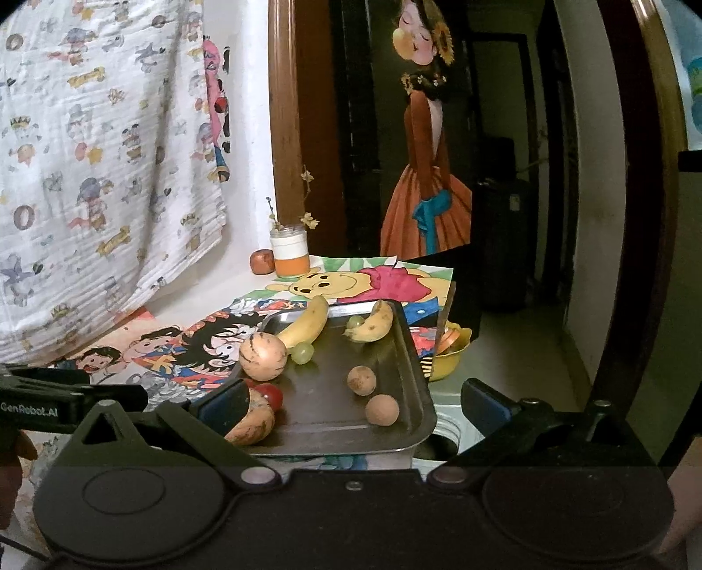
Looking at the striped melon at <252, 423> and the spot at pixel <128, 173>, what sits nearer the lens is the striped melon at <252, 423>.
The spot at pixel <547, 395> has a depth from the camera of 118.7 centimetres.
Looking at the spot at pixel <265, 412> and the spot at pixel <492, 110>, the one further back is the spot at pixel <492, 110>.
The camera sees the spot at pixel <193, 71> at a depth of 50.0 centimetres.
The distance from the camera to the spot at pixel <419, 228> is 118.6 centimetres.
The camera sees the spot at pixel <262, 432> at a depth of 24.3 centimetres.
